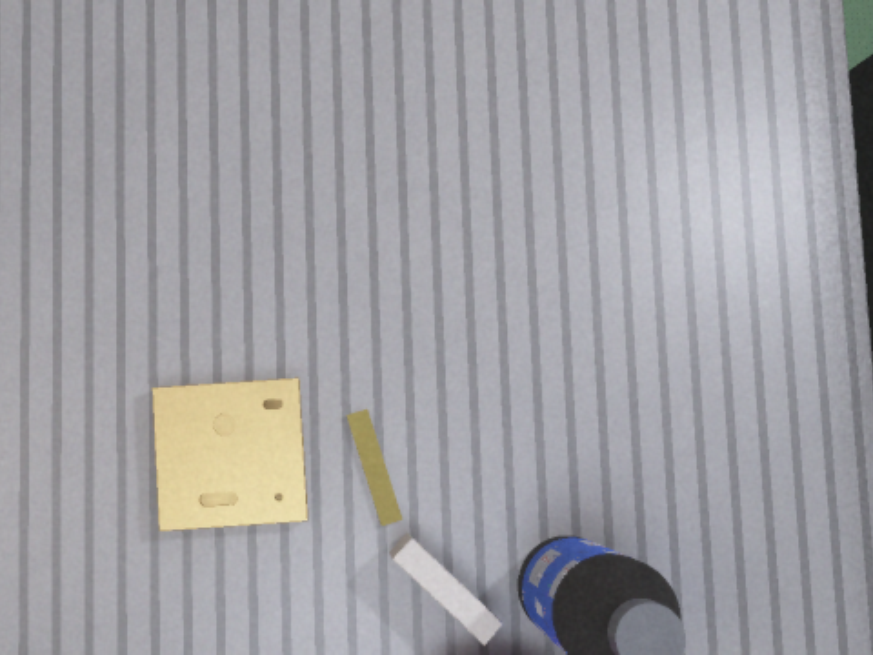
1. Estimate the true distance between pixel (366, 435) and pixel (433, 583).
92 mm
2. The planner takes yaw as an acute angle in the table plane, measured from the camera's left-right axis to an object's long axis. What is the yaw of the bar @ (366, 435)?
72°
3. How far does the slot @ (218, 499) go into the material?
6 mm
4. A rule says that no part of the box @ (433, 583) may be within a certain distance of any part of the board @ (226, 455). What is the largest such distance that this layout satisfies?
50 mm
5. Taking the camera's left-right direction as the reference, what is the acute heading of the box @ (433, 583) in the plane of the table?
42°
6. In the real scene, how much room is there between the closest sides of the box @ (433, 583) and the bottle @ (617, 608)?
16 mm
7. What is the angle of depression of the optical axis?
81°
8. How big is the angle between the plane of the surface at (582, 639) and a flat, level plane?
62°
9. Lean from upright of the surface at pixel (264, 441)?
90°
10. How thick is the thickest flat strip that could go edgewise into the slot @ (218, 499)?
8 mm
